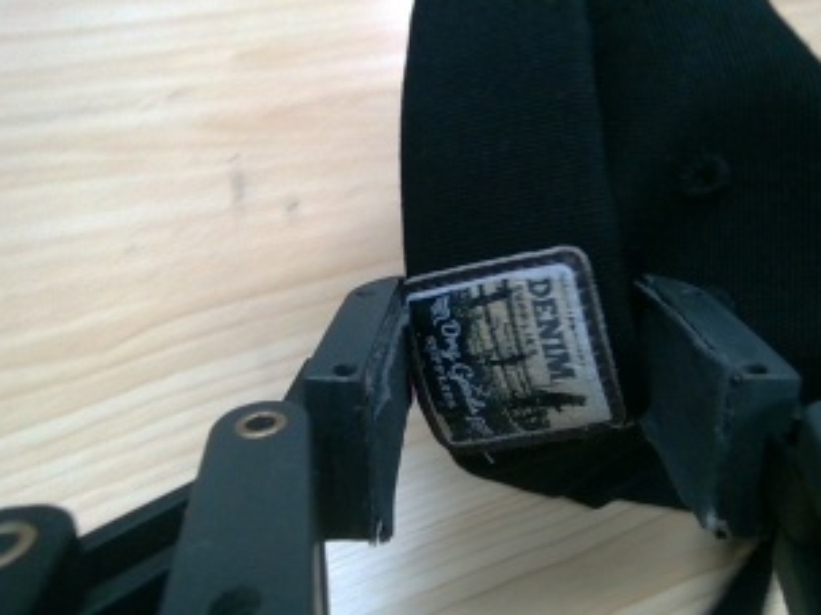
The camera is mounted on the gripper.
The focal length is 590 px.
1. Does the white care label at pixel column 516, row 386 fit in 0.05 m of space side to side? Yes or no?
yes
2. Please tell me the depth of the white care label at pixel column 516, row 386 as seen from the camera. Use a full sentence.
From the lens, the white care label at pixel column 516, row 386 is about 9.6 cm away.
